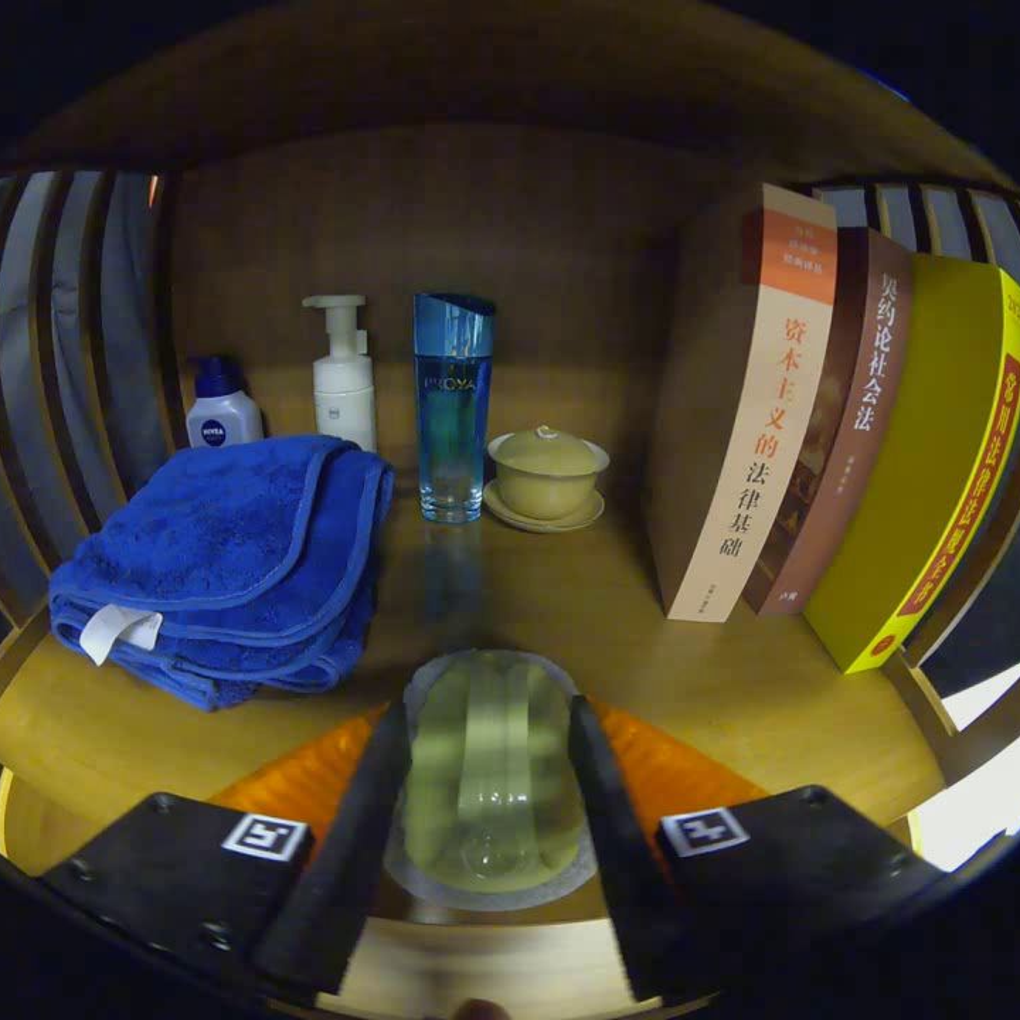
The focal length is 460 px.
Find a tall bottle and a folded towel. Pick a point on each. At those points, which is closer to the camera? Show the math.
Tall bottle: pixel (454, 405), depth ≈ 32.6 cm
Folded towel: pixel (228, 567), depth ≈ 20.4 cm
Comparison: 20.4 < 32.6
Closer to the camera: folded towel
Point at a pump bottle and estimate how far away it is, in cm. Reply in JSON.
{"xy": [343, 374], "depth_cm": 33.1}
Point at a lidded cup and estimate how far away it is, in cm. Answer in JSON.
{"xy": [546, 475], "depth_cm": 32.9}
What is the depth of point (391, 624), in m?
0.271
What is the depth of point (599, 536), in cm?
36.9
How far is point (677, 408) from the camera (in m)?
0.317
